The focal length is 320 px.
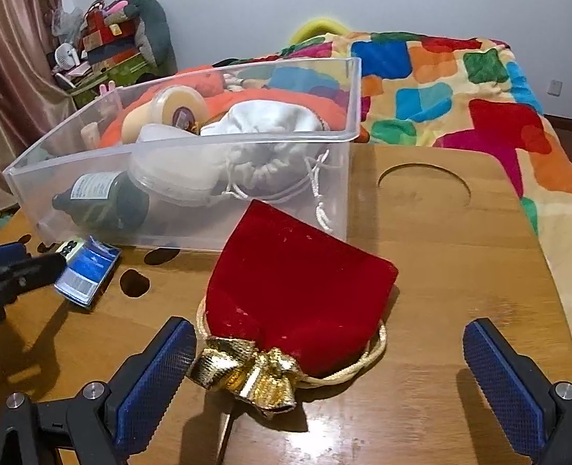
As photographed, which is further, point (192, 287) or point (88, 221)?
point (88, 221)

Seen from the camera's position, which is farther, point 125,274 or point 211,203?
point 125,274

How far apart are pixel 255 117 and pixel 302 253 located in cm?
10.6

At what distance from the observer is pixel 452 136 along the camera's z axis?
472mm

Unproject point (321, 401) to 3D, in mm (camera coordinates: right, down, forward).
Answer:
(13, 69, 120)

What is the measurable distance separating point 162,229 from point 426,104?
585mm

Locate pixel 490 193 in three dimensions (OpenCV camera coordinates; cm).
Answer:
(15.0, -2.9, 20.3)

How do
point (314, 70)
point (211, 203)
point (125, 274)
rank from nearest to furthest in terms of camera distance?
point (211, 203), point (125, 274), point (314, 70)

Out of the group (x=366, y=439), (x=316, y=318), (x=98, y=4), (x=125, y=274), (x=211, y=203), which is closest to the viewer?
(x=366, y=439)

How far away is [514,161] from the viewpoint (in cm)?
39.0

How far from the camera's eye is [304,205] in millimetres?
153

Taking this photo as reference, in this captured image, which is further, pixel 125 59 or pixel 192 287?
pixel 125 59

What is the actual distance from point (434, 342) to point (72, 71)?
83.41 inches

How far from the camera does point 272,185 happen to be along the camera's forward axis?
14.8 centimetres

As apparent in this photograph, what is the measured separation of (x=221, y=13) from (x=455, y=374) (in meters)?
1.883

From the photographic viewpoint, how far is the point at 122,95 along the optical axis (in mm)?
293

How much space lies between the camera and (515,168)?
15.05 inches

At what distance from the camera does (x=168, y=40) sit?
150.3cm

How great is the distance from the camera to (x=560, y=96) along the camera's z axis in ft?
4.004

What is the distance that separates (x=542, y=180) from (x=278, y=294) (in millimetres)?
444

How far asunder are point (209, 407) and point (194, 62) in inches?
78.27

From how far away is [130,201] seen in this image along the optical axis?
175mm

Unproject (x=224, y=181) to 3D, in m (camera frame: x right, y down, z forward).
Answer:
(-0.030, -0.024, 0.151)
